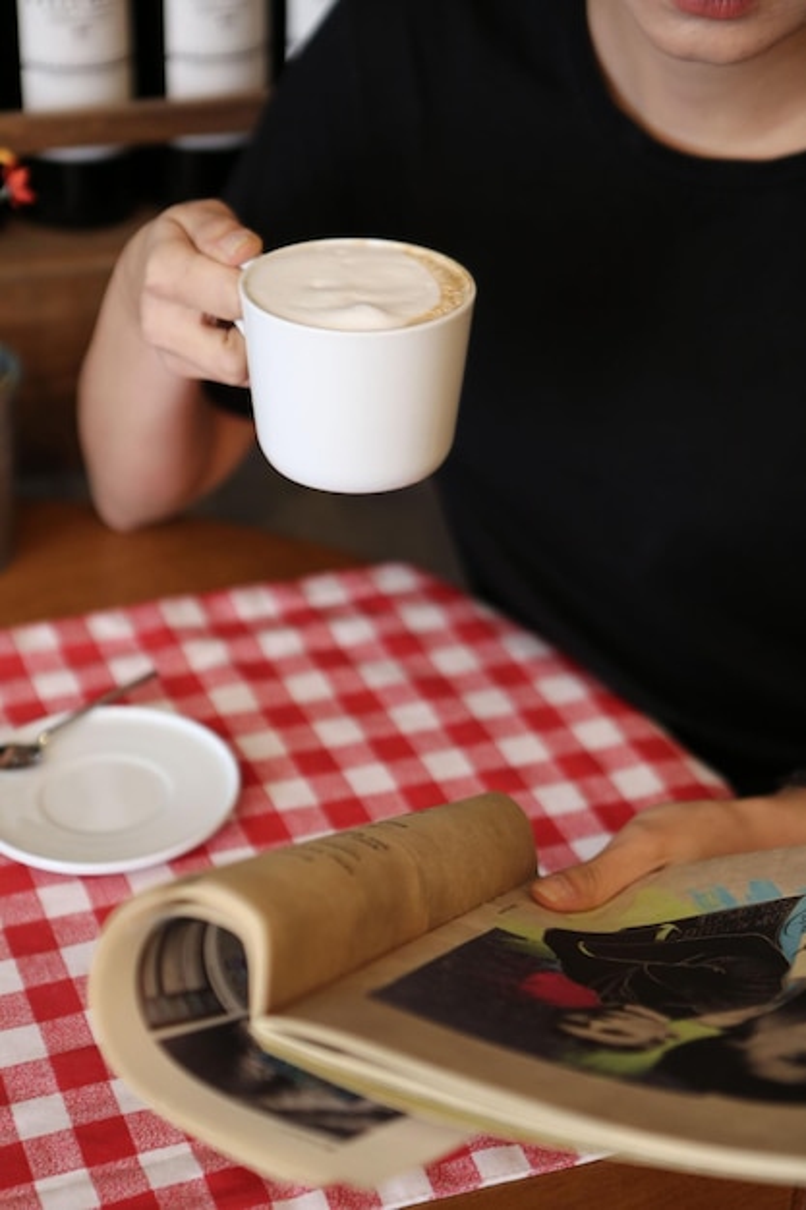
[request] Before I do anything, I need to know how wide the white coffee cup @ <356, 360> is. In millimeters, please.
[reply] Just about 90 millimeters.
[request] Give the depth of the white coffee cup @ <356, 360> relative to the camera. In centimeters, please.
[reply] About 86.5 centimeters.
